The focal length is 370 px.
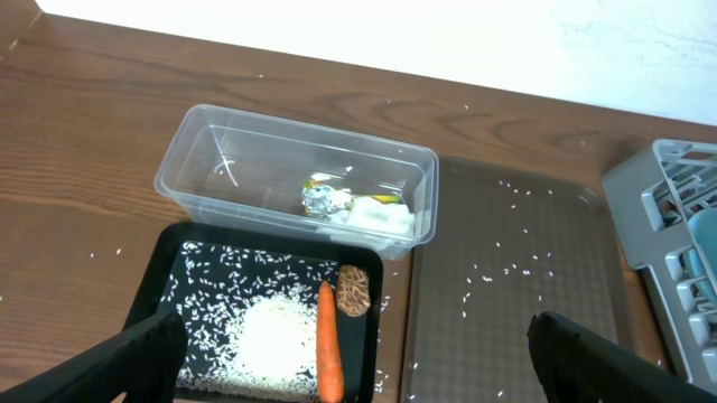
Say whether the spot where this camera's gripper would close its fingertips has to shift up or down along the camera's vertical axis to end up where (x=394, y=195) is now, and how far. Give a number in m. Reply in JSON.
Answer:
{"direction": "up", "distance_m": 0.043}

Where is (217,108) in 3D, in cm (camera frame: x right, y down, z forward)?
(-18.1, -11.9, 45.8)

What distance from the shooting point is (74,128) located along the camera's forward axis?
53.1 cm

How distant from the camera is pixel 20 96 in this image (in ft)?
1.79

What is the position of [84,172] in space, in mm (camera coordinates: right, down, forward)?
(-384, -40, 500)

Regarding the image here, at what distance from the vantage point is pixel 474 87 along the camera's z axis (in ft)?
2.20

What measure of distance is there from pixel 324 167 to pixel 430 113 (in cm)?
22.8

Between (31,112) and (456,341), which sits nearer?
(456,341)

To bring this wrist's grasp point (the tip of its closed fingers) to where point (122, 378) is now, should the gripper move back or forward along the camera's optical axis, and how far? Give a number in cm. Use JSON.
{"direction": "back", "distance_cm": 2.4}

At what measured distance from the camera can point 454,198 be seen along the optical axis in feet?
1.79

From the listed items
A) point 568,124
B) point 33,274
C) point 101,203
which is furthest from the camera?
point 568,124

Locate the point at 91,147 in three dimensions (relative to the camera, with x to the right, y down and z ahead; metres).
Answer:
(-0.390, -0.079, 0.520)

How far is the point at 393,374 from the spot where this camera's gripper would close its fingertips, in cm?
37.4

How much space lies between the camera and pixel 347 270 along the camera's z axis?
456 millimetres

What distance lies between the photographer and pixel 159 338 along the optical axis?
0.08m

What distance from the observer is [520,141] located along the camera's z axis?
0.62 metres

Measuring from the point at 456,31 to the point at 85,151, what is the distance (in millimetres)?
590

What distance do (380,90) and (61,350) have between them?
0.57 m

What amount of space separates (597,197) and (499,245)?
0.657ft

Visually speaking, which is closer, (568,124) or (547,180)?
(547,180)

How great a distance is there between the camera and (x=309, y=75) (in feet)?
2.09

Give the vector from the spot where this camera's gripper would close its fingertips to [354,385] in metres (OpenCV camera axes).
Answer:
(-0.007, 0.176, 0.319)

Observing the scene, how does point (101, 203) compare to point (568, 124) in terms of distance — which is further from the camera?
point (568, 124)

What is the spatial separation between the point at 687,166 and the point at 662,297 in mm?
231

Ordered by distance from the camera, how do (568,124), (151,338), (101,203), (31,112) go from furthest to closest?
1. (568,124)
2. (31,112)
3. (101,203)
4. (151,338)

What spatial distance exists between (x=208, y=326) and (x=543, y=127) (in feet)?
2.03

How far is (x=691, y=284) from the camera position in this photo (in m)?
0.45
